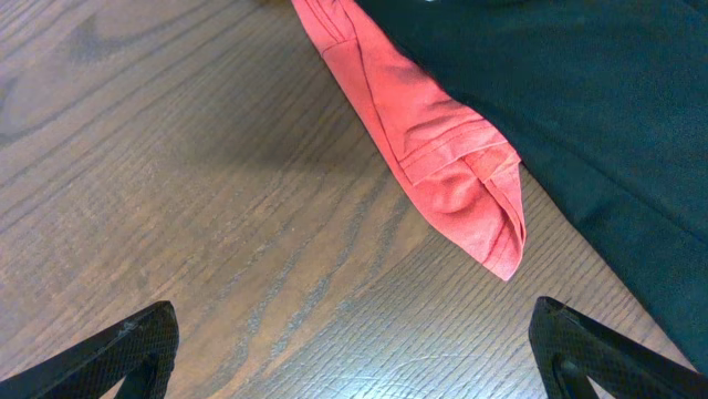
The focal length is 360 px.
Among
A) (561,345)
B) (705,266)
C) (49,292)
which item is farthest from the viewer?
(49,292)

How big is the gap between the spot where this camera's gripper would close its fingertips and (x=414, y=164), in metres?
0.144

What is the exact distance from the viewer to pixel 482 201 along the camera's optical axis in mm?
219

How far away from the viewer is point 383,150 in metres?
0.233

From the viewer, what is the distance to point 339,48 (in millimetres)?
242

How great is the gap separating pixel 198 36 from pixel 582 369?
290 mm

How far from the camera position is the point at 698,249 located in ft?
0.692

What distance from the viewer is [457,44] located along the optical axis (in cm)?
23.1

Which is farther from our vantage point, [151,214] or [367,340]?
[151,214]

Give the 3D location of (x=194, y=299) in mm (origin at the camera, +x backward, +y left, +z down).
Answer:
(-235, 103, 67)

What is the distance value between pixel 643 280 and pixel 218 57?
1.025ft

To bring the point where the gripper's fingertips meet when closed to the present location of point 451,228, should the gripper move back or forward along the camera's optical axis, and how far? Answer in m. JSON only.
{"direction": "forward", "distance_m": 0.128}

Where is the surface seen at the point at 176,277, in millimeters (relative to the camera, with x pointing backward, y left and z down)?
(-238, 116, 53)

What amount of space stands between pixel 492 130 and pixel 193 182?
0.648 ft

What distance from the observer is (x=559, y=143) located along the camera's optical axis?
220 millimetres

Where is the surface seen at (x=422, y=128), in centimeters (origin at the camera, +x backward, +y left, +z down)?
(-22.1, -4.4, -4.3)

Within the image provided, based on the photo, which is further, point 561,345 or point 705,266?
point 705,266

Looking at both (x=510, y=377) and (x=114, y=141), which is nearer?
(x=510, y=377)

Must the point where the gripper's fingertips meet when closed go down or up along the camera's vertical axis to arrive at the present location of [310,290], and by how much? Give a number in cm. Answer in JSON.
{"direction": "down", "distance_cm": 2.5}

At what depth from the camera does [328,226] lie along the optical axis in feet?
0.770

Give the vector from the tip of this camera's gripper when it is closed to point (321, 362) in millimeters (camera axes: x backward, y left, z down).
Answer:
(-128, 18, 68)

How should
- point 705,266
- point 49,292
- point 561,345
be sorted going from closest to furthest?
point 561,345
point 705,266
point 49,292

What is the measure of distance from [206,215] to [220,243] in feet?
0.071

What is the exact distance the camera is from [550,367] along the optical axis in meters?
0.086

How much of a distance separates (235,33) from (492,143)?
195 millimetres

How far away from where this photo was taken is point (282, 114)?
248 millimetres

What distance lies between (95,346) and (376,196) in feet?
0.595
